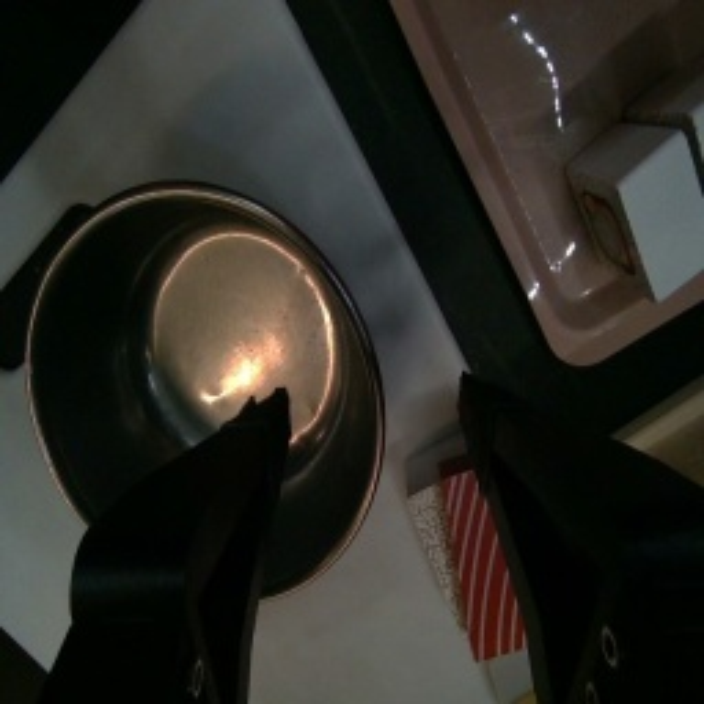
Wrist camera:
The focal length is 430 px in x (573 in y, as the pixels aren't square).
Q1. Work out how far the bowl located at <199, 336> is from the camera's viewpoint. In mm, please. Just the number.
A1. 193

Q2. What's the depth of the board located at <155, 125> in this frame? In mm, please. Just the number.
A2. 173

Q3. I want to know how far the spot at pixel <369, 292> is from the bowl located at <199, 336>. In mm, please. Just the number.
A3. 78

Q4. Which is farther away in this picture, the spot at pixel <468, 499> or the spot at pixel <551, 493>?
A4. spot at pixel <468, 499>

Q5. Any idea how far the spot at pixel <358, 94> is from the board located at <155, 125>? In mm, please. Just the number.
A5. 82

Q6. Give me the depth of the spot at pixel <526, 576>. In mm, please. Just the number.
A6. 106

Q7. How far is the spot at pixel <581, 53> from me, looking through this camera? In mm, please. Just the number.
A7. 162

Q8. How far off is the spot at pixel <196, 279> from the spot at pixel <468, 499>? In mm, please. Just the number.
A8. 134

